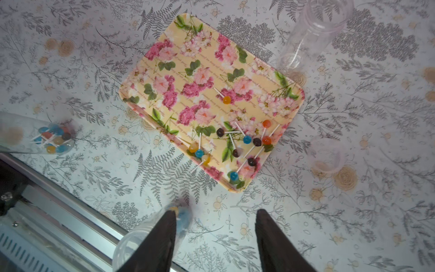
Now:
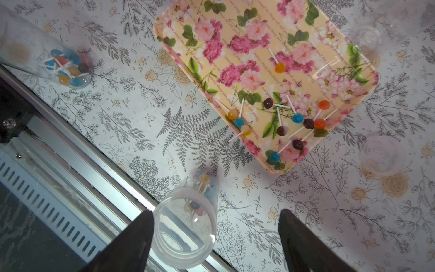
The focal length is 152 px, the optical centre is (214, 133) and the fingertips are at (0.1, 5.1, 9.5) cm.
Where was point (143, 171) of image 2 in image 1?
[124, 214]
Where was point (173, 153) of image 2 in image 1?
[149, 193]
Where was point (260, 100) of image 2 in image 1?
[215, 131]
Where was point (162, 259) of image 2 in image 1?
out of view
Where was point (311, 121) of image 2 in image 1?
[258, 140]
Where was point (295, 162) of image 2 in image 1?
[252, 178]
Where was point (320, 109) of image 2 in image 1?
[264, 128]
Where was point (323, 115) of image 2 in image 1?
[269, 131]
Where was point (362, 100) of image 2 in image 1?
[297, 113]
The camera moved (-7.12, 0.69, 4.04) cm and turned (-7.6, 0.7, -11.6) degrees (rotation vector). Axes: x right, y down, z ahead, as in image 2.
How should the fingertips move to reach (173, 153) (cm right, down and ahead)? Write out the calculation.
Match in image 1: (149, 193)
Lens distortion: small
With the camera's turn undone = (149, 193) rotated by (7.6, -0.7, 11.6) degrees = (141, 157)
Shift in x = 141 - 173 = -32 px
Pixels from centre = 141 - 214 = -73 px
Depth = (focal length * move right - pixels from centre * move ahead) / shift = (152 * (-7.12) - (-73) * 4.04) / (-32) = (-1082.24 - (-294.92)) / (-32) = -787.32 / (-32) = 24.6 cm
Right of the camera ≈ -6.7 cm
Down from the camera ≈ 3.0 cm
Offset = (right, down, depth) - fingertips = (-6.7, 3.0, 24.6) - (0.1, 5.1, 9.5) = (-6.8, -2.1, 15.1) cm
Would closing now pinch that exact spot? no
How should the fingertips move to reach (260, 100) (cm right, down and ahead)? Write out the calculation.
Match in image 1: (215, 131)
Lens distortion: small
With the camera's turn undone = (215, 131) rotated by (7.6, -0.7, 11.6) degrees = (216, 111)
Shift in x = 216 - 260 = -44 px
Pixels from centre = 216 - 214 = 2 px
Depth = (focal length * move right - pixels from centre * move ahead) / shift = (152 * (-7.12) - 2 * 4.04) / (-44) = (-1082.24 - 8.08) / (-44) = -1090.32 / (-44) = 24.8 cm
Right of the camera ≈ 7.5 cm
Down from the camera ≈ -4.9 cm
Offset = (right, down, depth) - fingertips = (7.5, -4.9, 24.8) - (0.1, 5.1, 9.5) = (7.4, -10.0, 15.3) cm
Would closing now pinch that exact spot? no
